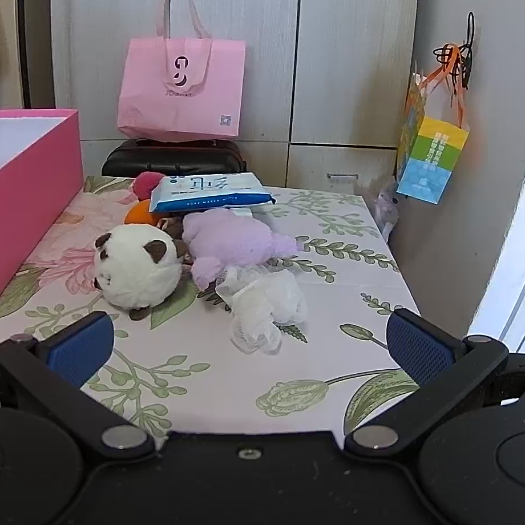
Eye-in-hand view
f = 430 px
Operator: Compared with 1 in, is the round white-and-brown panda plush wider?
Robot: Yes
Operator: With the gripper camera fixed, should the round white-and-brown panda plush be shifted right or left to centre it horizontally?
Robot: right
